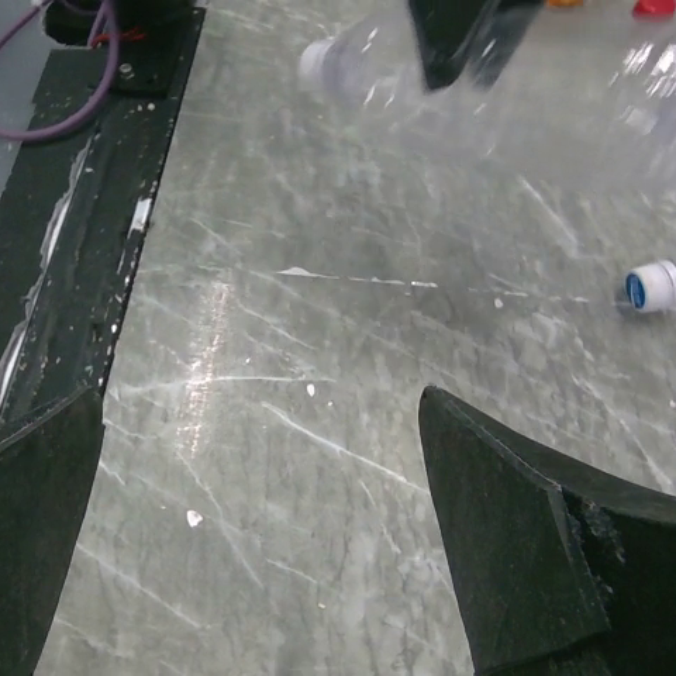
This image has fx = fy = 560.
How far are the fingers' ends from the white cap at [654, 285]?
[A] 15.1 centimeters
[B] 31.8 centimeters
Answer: [B] 31.8 centimeters
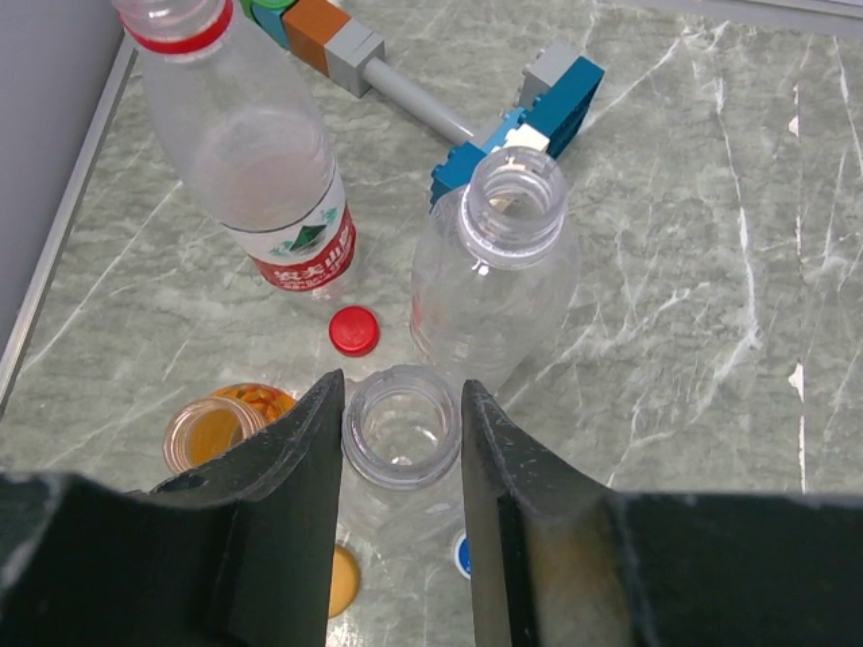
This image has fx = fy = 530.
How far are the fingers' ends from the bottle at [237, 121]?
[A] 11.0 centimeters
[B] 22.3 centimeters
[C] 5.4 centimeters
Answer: [A] 11.0 centimeters
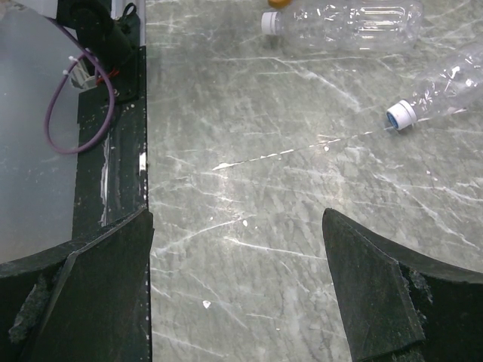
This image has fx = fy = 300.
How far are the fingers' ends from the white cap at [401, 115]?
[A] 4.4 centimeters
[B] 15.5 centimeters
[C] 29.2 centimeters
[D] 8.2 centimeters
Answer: [C] 29.2 centimeters
